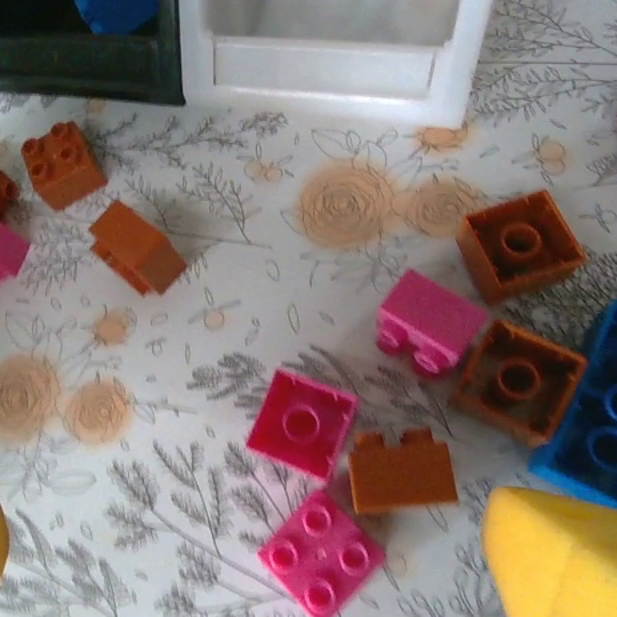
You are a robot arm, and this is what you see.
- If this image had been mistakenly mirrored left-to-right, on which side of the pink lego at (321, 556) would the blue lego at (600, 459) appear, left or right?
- left
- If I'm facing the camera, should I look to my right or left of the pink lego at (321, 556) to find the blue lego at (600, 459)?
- left
